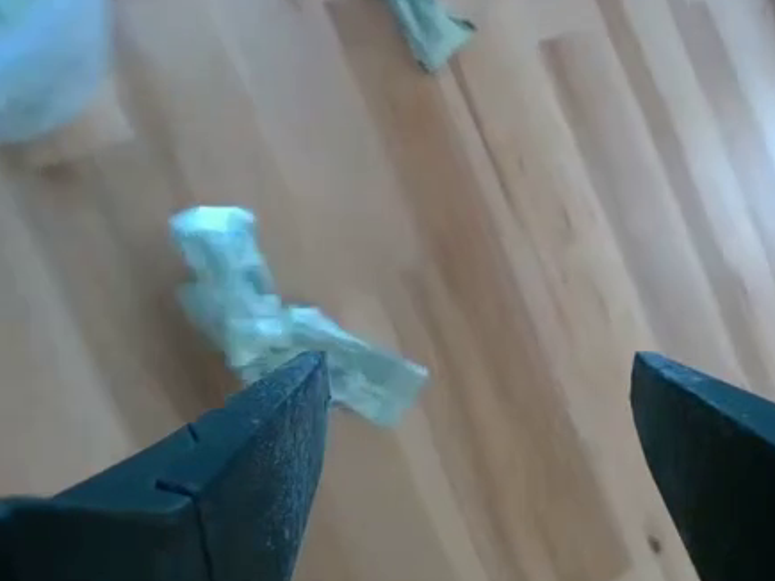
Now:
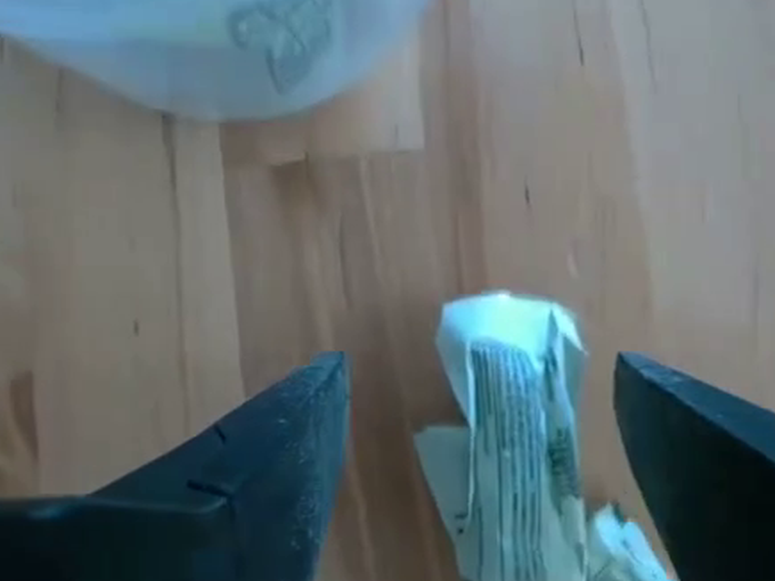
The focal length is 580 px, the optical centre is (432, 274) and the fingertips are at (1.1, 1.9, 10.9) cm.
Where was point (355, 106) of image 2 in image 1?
[81, 122]
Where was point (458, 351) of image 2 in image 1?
[184, 239]
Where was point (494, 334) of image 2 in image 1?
[202, 226]
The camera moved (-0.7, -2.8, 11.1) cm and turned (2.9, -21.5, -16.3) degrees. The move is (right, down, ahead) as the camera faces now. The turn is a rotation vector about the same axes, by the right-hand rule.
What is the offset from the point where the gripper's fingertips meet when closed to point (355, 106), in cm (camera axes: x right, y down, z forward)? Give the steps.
Same point in image 1: (81, 122)
Lens distortion: small, but there's too little parallax to triangulate reliably
Depth by eye ≈ 12.5 cm
Right of the camera = (x − centre x) × depth / focal length = (355 − 432) × 12.5 / 580 = -1.7 cm
Down from the camera = (y − centre y) × depth / focal length = (106 − 274) × 12.5 / 580 = -3.6 cm
Offset = (right, down, depth) − fingertips = (-1.7, -3.6, 12.5) − (1.1, 1.9, 10.9) = (-2.8, -5.5, 1.6) cm
Would the fingertips close on that exact spot? no
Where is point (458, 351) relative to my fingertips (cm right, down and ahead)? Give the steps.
Same point in image 1: (184, 239)
Lens distortion: small
With the camera's turn undone = (184, 239) rotated by (-2.9, 21.5, 16.3) degrees = (427, 237)
Parallax in y = 237 − 351 = -114 px
Pixels from centre = 237 − 274 = -37 px
Depth = (focal length × move down − pixels from centre × move ahead) / parallax = (580 × (-2.8) − (-37) × 11.1) / (-114) = (-1624 − (-410.7)) / (-114) = -1213.3 / (-114) = 10.6 cm
Right of the camera = (x − centre x) × depth / focal length = (458 − 432) × 10.6 / 580 = 0.5 cm
Down from the camera = (y − centre y) × depth / focal length = (351 − 274) × 10.6 / 580 = 1.4 cm
Offset = (right, down, depth) − fingertips = (0.5, 1.4, 10.6) − (1.1, 1.9, 10.9) = (-0.6, -0.5, -0.3) cm
Would the fingertips close on that exact spot? yes
